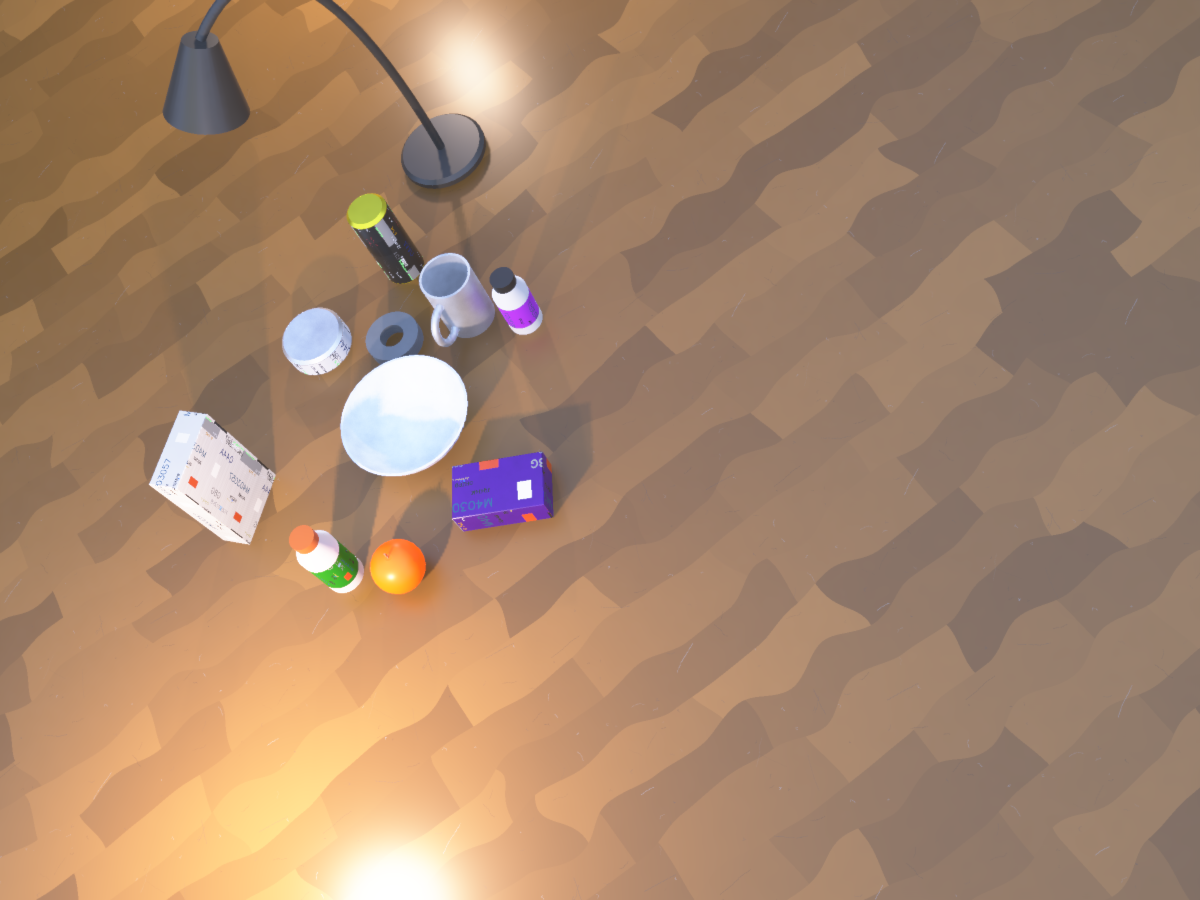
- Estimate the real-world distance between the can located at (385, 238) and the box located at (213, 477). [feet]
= 1.2
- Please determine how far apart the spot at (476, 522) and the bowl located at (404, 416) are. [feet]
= 0.6
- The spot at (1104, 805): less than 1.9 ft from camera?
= no
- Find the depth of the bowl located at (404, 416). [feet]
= 5.4
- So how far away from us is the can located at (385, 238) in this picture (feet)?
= 5.4
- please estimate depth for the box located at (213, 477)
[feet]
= 5.0
